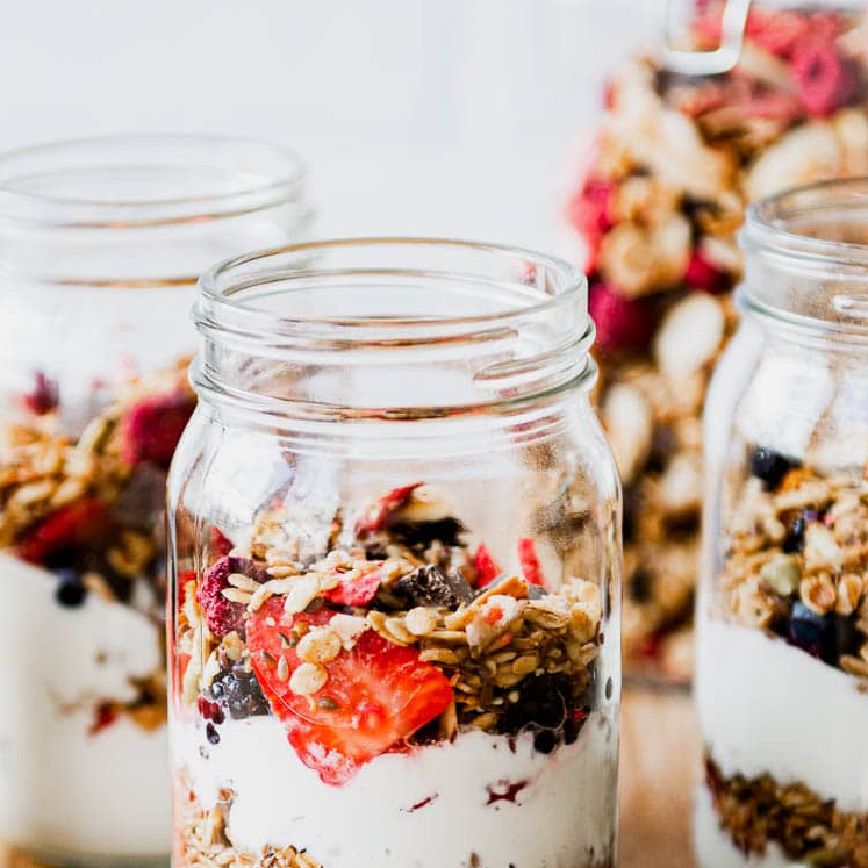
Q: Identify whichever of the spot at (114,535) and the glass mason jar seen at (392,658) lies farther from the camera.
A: It's the spot at (114,535).
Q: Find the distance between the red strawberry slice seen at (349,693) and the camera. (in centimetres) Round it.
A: Approximately 50 cm.
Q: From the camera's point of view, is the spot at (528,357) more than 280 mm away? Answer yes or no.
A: Yes.
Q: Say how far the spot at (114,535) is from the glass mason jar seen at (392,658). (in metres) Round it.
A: It comes to 0.11 m.
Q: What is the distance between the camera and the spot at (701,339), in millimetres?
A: Its depth is about 650 mm.
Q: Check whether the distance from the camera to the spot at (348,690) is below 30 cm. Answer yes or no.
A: No.
